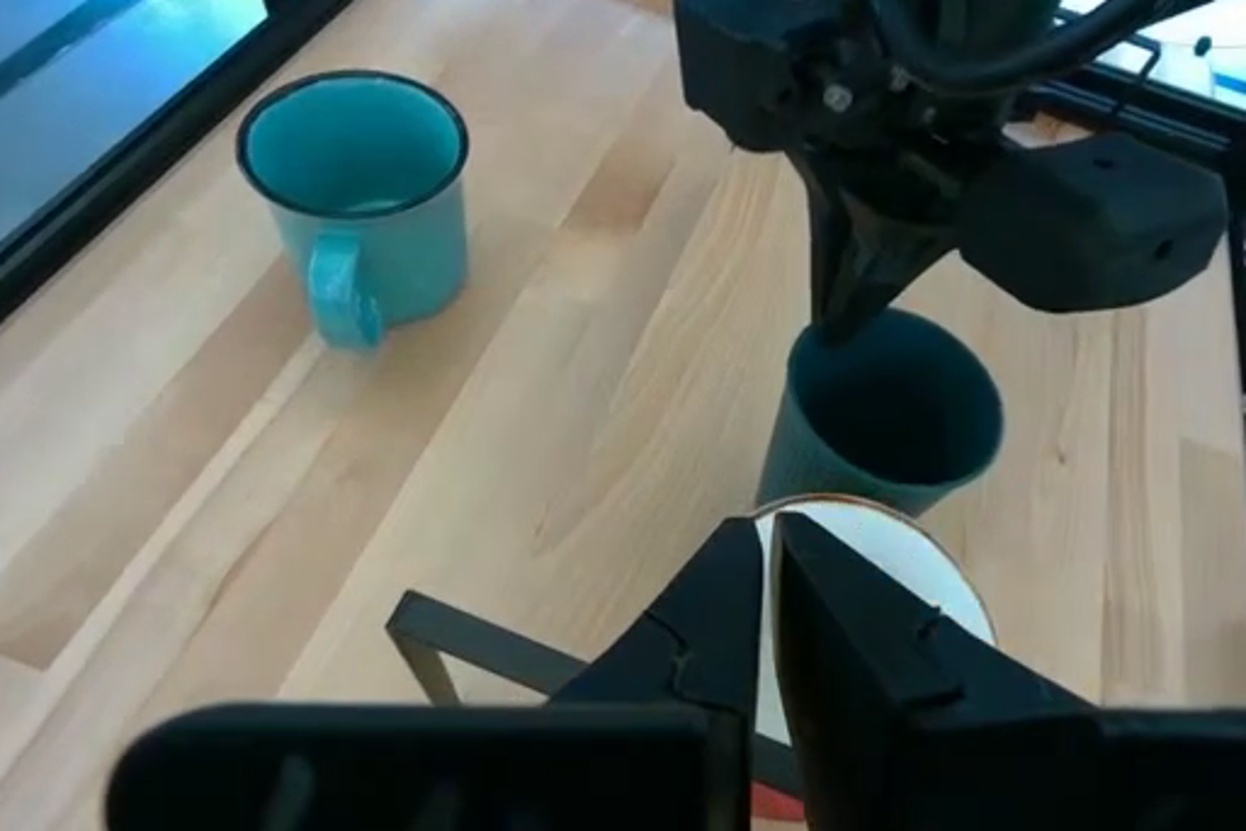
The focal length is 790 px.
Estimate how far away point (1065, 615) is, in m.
0.428
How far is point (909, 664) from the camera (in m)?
0.065
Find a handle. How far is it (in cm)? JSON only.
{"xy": [346, 314], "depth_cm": 39.1}
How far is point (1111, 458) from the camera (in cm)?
49.2
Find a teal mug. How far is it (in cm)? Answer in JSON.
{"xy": [353, 139], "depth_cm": 45.4}
